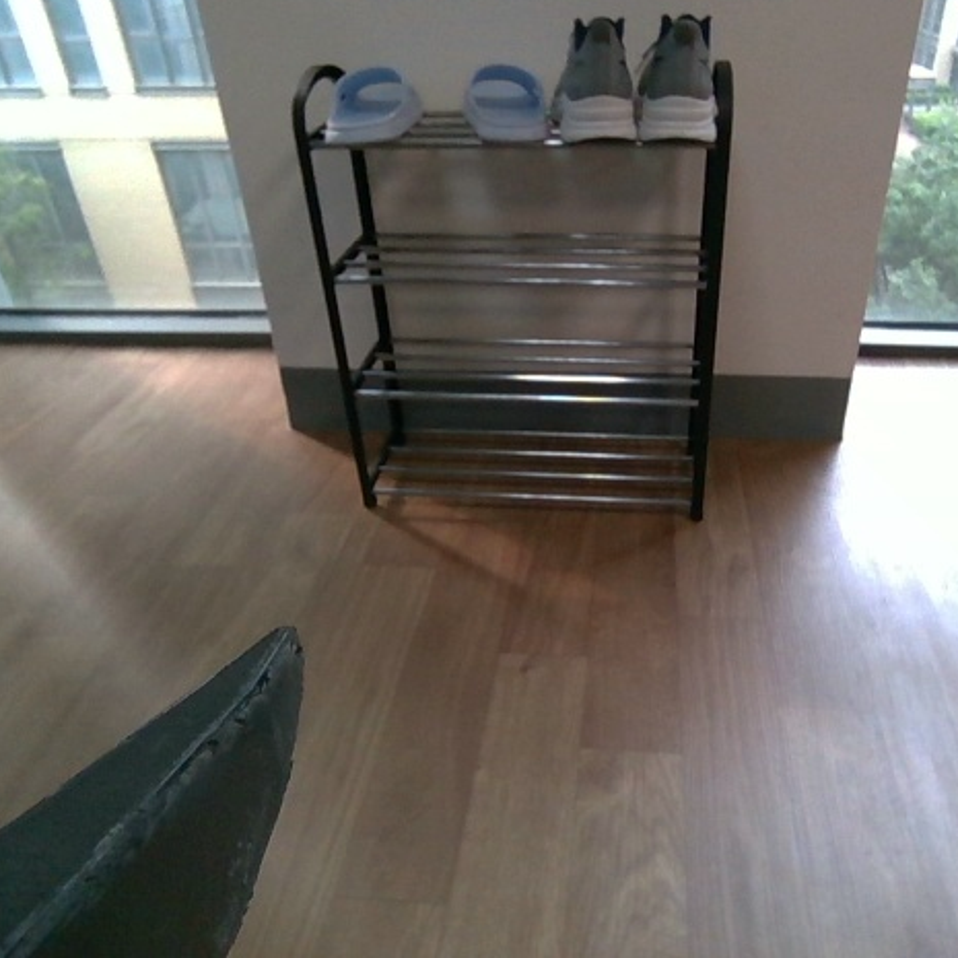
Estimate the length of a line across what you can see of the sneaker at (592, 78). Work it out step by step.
Physical size ≈ 8.1 cm
Edge pixels: (559, 80), (629, 77)
Size in the image = √((629 − 559)² + (80 − 77)²) = 70 px
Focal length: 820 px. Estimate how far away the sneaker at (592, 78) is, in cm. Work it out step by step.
Distance from the camera = focal length × physical size / size in the image = 820 × 8.1 / 70 = 94.9 cm
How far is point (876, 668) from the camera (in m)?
0.899
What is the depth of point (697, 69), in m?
0.923
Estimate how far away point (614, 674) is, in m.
0.893
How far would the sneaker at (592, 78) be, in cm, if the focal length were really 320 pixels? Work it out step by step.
Distance from the camera = focal length × physical size / size in the image = 320 × 8.1 / 70 = 37.0 cm
